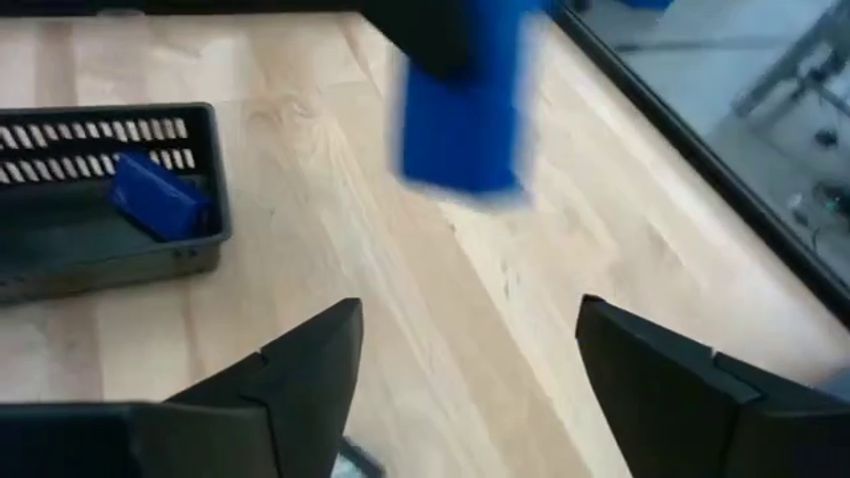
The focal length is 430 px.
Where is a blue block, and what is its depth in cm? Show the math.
Location: (161, 199)
Edges: (115, 171), (200, 227)
Apparent size = sqrt((200 - 115)^2 + (227 - 171)^2) = 102 px
Real size ≈ 5.9 cm
Distance = focal length * real size / apparent size = 430 * 5.9 / 102 = 24.9 cm
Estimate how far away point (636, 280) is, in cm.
34.1
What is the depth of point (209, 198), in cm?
26.0
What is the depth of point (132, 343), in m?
0.23
